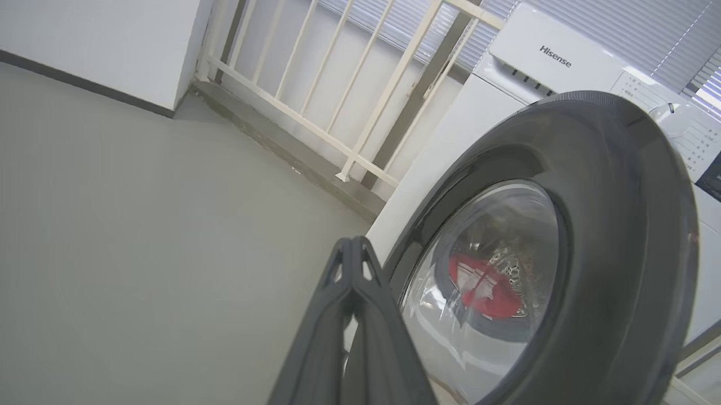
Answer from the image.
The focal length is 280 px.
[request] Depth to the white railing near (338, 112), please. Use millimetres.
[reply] Close to 1239 millimetres.
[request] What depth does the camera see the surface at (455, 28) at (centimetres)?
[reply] It's roughly 107.7 centimetres from the lens.
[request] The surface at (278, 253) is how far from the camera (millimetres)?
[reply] That's 843 millimetres.
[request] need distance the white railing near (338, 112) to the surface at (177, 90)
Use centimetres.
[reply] Around 70.4 centimetres.
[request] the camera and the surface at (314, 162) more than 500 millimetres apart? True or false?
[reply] True
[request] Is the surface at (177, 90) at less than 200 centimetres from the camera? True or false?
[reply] True
